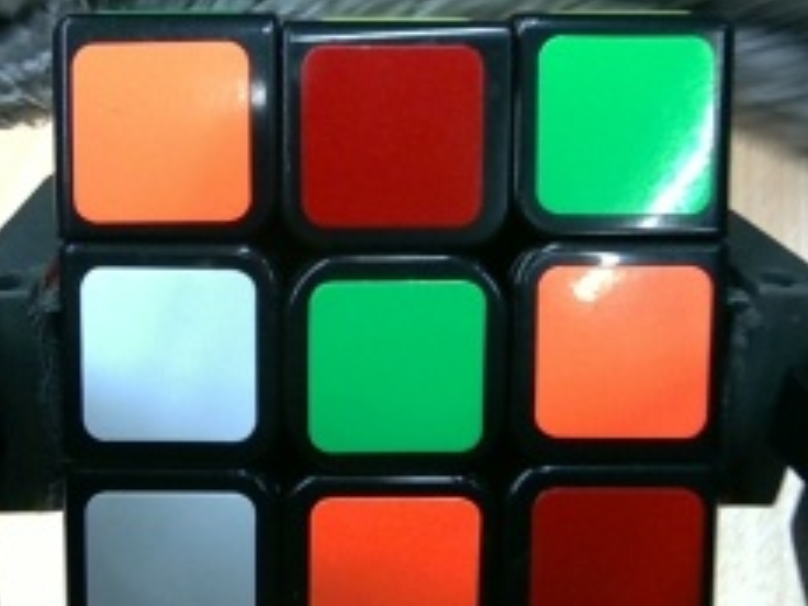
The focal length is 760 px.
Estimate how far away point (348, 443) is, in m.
0.075
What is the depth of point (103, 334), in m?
0.073
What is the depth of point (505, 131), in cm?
7.2
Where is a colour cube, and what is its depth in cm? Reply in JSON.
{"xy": [393, 208], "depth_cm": 7.2}
